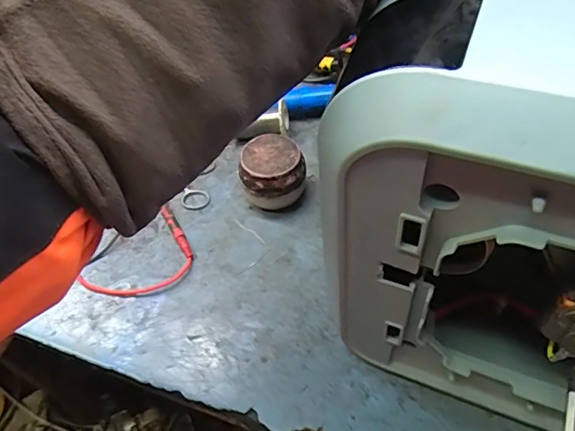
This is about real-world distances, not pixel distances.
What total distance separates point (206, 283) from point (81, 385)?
2.785 feet

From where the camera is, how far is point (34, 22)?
0.161m

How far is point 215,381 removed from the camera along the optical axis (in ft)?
1.269

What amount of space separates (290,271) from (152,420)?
2.759ft

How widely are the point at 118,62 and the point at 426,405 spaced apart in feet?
1.044

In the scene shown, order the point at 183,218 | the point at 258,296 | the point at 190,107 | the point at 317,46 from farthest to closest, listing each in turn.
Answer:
the point at 183,218 > the point at 258,296 > the point at 317,46 > the point at 190,107

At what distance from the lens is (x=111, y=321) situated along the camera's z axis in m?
0.427

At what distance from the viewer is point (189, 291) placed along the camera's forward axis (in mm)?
440

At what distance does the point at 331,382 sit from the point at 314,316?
0.058 meters

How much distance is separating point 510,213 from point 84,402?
1183mm

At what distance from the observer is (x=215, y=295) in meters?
0.434

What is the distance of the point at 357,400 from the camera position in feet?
1.202

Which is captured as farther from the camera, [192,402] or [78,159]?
[192,402]

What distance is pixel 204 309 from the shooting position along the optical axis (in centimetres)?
42.6

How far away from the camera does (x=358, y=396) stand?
1.210 feet

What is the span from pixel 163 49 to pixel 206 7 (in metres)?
0.022

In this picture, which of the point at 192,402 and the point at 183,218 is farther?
the point at 183,218

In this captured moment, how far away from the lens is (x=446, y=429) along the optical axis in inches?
13.89

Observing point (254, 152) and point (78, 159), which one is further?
point (254, 152)

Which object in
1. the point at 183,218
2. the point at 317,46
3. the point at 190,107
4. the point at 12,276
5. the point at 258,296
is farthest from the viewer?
the point at 183,218

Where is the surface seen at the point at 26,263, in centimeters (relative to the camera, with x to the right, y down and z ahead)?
(-8.7, 1.6, 16.5)

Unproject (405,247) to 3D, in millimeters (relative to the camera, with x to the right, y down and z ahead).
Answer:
(57, 15, 237)

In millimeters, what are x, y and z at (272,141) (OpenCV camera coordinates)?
(-15, -70, 469)
